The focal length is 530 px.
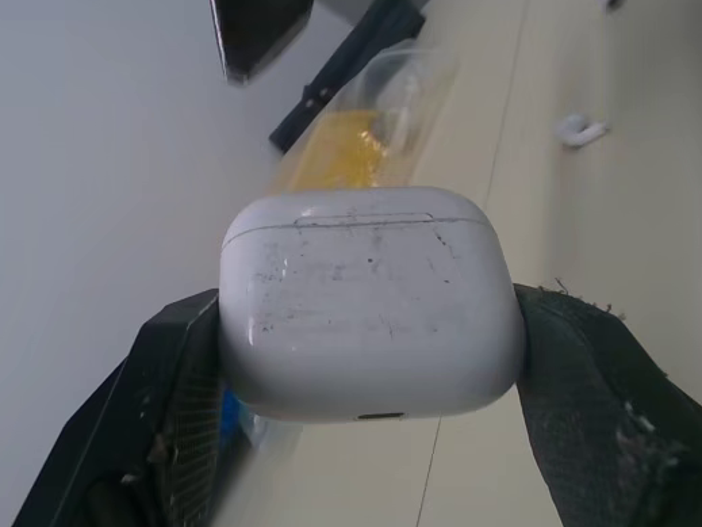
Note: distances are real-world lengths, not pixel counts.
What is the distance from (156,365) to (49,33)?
0.862m

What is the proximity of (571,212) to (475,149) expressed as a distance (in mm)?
139

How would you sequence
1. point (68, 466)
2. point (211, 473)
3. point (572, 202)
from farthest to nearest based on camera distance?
point (572, 202) → point (211, 473) → point (68, 466)

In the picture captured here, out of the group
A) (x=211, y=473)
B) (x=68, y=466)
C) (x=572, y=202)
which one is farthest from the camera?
(x=572, y=202)

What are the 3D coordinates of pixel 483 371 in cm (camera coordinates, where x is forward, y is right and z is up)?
(8.6, 2.1, -1.7)

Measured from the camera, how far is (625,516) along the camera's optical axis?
0.213 feet

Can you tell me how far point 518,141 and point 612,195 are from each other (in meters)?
0.107

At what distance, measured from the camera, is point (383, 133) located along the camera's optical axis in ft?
1.671

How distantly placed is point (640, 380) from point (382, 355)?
0.036 metres

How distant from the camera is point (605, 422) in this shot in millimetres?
66

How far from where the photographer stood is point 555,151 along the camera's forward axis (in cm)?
30.3

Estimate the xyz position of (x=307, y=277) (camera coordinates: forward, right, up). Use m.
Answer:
(0.088, -0.007, -0.002)

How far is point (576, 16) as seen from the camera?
356mm

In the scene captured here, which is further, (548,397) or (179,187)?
(179,187)

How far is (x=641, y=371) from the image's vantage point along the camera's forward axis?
0.068 m

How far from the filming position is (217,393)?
87 millimetres

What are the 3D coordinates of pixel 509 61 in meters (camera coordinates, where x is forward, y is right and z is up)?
(0.419, 0.125, 0.160)

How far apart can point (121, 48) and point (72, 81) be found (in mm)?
87

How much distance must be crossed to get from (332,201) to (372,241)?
1.2 cm

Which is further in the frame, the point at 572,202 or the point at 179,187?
the point at 179,187

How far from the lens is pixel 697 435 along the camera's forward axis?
0.205 feet

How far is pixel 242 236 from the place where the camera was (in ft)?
0.306

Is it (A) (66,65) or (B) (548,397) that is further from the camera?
(A) (66,65)
